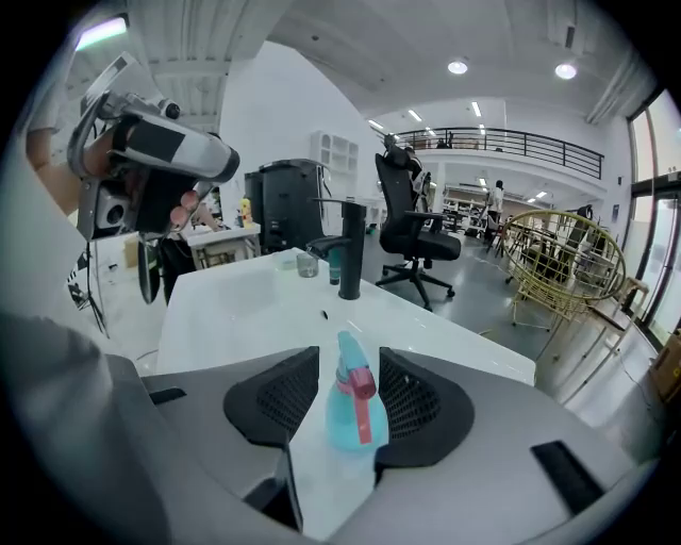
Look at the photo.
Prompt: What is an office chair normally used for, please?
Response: Sitting at a desk

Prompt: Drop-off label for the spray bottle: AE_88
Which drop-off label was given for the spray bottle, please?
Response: AE_88

Prompt: Please report the distance between the lens and the surface at (322, 300). Tell me briefly.
Response: 31.5 centimetres, roughly.

Prompt: Identify the one closer to the camera: the surface at (294, 265) or the white table located at (246, 308). Answer in a sentence.
Response: It's the white table located at (246, 308).

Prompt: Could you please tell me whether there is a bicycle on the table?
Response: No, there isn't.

Prompt: How far apart are the white table located at (246, 308) and the surface at (233, 304) in real space, point to point? Tell me briefly.
Response: About 3.6 centimetres, straight-line.

Prompt: does the surface at (270, 209) exceed 60 centimetres in distance from the camera
Answer yes or no.
Response: yes

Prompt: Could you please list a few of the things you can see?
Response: Spray bottle, table, office chair, railing, ceiling lights

